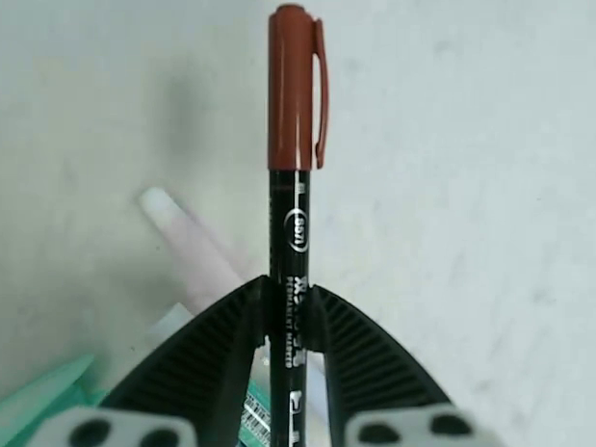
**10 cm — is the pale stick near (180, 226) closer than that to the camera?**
no

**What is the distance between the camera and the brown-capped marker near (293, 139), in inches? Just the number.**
4.8

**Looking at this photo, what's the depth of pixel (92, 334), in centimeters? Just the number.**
17.8

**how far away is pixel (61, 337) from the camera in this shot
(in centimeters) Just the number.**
17.7

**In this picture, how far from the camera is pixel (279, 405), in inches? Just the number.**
5.2

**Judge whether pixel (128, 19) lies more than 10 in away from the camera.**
no

